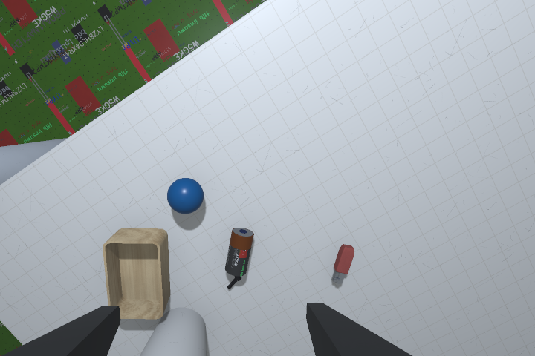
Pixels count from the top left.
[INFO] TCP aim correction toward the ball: 1.7 inches to the left / 0.2 inches up
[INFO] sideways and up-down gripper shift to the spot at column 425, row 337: 10.2 inches to the right / 7.9 inches down
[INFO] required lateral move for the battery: right
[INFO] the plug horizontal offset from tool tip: 5.4 inches to the right
